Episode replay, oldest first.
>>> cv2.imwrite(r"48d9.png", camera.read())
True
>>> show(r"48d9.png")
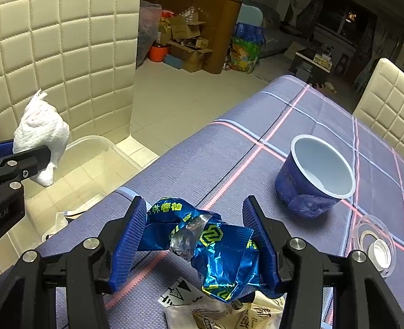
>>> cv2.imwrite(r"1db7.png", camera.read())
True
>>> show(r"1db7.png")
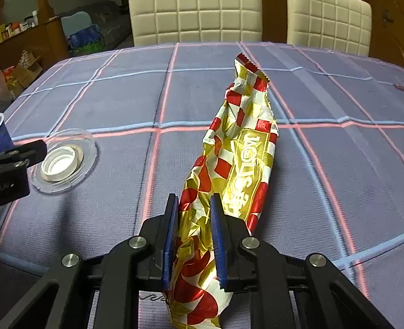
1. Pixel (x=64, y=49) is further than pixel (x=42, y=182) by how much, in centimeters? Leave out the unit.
150.7
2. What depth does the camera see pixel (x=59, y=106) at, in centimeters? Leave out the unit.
29.2
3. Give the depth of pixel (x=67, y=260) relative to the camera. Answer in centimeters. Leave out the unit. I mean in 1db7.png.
6.0
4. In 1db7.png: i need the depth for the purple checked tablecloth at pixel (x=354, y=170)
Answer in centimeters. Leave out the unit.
18.9
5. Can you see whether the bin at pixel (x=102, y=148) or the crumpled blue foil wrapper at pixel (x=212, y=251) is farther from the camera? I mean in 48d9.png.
bin
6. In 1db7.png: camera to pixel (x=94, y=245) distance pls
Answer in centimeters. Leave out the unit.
14.4
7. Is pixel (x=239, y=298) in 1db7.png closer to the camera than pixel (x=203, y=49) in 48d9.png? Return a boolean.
true
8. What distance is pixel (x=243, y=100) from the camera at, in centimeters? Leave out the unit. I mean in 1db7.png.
17.0
